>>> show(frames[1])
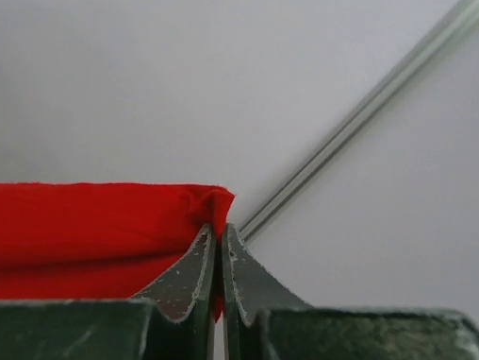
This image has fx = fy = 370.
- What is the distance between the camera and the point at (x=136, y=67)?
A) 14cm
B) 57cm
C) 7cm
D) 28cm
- B
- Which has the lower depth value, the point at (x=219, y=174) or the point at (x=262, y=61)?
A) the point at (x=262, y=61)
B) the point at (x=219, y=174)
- A
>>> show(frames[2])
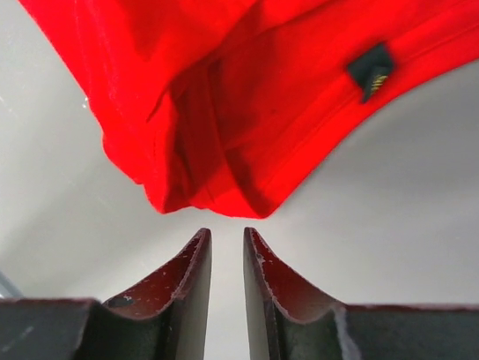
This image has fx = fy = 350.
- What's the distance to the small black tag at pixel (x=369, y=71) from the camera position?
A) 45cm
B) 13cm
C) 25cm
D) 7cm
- B
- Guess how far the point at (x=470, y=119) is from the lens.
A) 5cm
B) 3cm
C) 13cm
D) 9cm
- C
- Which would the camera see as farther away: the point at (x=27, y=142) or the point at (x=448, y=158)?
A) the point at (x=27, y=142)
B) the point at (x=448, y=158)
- A
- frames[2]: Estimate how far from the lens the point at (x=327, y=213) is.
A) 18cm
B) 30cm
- A
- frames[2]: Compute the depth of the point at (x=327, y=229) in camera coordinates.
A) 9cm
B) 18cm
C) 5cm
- B
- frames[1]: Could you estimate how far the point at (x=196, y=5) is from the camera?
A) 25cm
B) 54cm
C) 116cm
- B
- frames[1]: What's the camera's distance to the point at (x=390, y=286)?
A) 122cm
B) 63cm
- B
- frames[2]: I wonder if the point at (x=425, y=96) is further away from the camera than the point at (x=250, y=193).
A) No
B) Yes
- A
